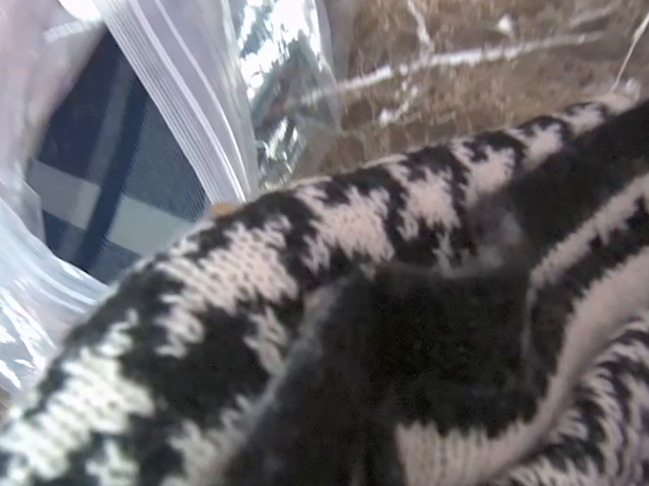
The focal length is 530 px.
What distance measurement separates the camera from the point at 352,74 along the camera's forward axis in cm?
33.5

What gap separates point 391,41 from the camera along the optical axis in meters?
0.32

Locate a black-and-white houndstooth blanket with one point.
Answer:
(620, 480)

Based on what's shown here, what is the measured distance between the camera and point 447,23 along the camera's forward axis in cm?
30.3

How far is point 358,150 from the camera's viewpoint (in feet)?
1.04

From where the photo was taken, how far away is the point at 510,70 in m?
0.28

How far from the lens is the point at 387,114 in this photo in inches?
12.22

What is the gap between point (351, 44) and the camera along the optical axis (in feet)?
1.12
